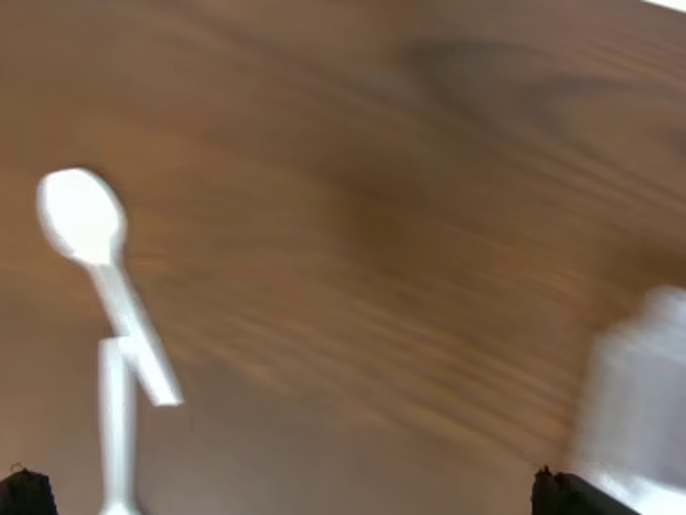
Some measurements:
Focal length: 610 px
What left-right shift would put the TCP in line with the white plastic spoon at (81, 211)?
left by 0.140 meters
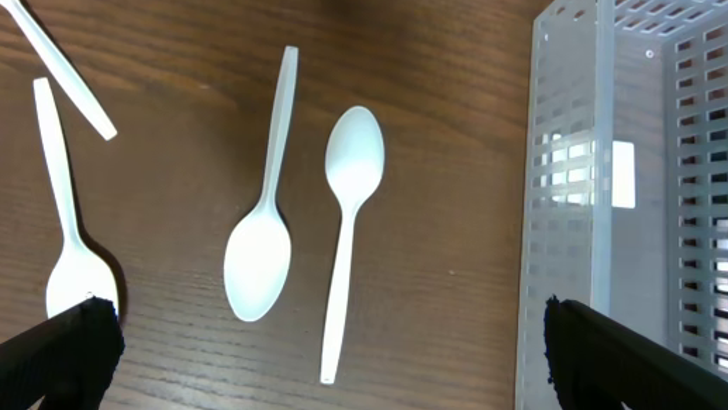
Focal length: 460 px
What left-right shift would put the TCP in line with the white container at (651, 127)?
right by 0.228 meters
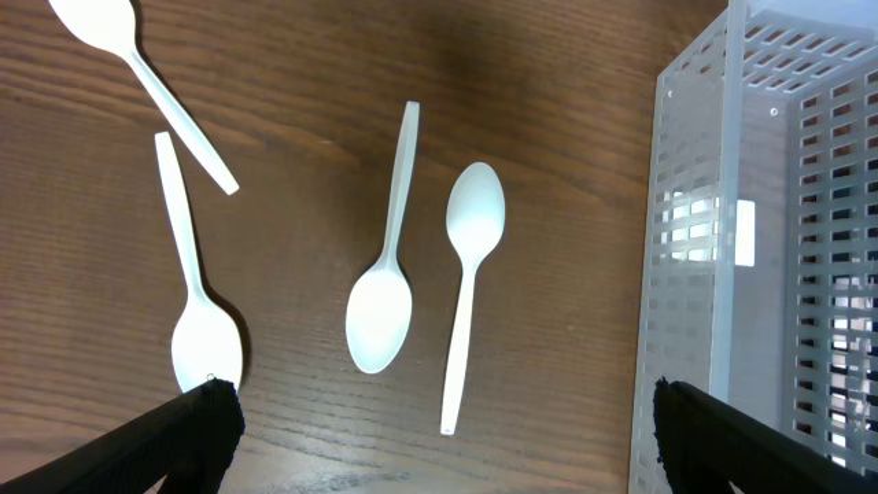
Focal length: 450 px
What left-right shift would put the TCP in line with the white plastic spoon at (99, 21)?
left by 0.206 meters
